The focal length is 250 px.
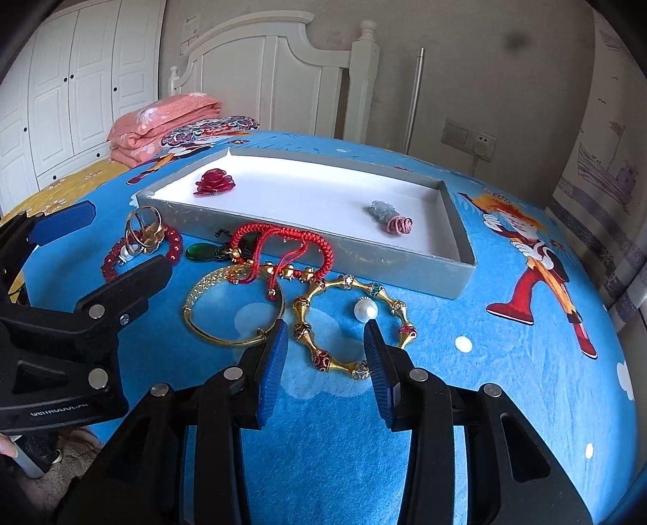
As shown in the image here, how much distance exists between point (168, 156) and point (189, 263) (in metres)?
0.373

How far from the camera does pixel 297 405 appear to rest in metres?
0.103

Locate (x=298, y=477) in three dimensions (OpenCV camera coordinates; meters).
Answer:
(-0.011, 0.087, 0.076)

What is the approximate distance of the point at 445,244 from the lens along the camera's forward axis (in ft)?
0.669

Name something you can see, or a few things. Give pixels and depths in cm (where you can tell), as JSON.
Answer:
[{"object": "grey tray", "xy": [364, 259], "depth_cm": 15.8}, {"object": "gold bamboo-link bracelet", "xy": [301, 311]}, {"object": "gold bangle", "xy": [227, 335]}, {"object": "red cord bracelet", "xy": [283, 238]}, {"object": "red rose ornament", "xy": [214, 182], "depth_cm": 23.9}, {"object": "pearl", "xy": [366, 309], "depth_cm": 13.9}]

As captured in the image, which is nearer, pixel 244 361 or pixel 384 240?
pixel 244 361

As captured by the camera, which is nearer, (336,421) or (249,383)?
(249,383)

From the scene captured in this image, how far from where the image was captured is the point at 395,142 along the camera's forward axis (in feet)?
2.527

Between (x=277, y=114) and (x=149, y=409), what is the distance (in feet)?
3.685

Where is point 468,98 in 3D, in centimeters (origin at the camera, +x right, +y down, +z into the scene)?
(44.5, -52.3, 54.7)

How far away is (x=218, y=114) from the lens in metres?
1.063

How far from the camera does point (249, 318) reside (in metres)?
0.138

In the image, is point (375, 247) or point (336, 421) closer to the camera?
point (336, 421)

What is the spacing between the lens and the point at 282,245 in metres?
0.165

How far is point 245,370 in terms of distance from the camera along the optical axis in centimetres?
7.9

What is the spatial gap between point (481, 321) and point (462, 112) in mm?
753

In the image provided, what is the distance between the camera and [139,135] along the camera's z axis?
76.0cm

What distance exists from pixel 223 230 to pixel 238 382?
0.426 feet
